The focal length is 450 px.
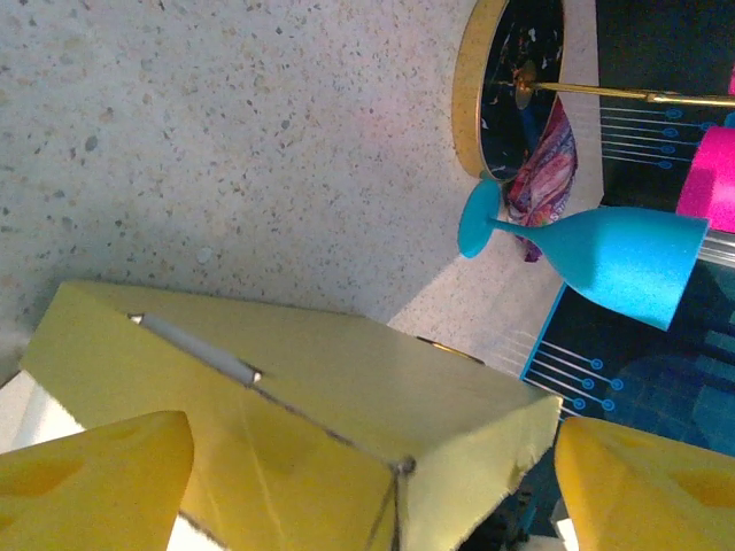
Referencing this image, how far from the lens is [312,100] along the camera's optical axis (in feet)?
0.713

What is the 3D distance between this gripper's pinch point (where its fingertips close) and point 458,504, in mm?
38

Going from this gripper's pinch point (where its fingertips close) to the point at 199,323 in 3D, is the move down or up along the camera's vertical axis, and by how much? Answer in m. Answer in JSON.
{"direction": "up", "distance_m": 0.018}

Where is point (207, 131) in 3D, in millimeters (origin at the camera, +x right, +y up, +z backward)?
(-65, 58, -181)

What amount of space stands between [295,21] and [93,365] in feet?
0.528

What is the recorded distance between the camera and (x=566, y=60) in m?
0.450

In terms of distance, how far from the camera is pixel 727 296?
0.699 metres

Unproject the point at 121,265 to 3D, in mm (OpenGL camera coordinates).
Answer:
(-95, 4, -172)

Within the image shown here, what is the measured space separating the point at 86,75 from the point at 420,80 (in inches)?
7.57

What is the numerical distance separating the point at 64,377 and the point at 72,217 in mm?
54

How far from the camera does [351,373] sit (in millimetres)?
144

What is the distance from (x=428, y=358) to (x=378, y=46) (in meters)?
0.167

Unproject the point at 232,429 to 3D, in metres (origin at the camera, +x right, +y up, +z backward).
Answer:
(-0.032, -0.036, -0.105)

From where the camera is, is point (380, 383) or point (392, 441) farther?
point (380, 383)

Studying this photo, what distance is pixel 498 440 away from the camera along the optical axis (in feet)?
0.459

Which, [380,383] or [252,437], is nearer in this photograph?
[252,437]

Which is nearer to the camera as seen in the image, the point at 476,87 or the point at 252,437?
the point at 252,437

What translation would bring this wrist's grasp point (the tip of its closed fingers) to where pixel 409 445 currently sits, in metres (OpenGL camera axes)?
(0.008, -0.002, -0.002)

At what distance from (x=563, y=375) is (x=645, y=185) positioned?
0.338 meters

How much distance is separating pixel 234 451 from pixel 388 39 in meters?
0.226

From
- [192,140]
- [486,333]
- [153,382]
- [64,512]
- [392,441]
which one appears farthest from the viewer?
[486,333]

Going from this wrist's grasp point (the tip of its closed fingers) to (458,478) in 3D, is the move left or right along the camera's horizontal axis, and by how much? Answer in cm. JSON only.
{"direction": "right", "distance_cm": 2.1}

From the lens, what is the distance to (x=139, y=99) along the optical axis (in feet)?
0.516

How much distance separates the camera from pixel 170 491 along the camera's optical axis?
8.6cm

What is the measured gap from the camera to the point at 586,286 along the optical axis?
339mm

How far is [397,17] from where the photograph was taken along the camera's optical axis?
24.4cm

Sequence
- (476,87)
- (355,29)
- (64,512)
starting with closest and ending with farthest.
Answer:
(64,512), (355,29), (476,87)
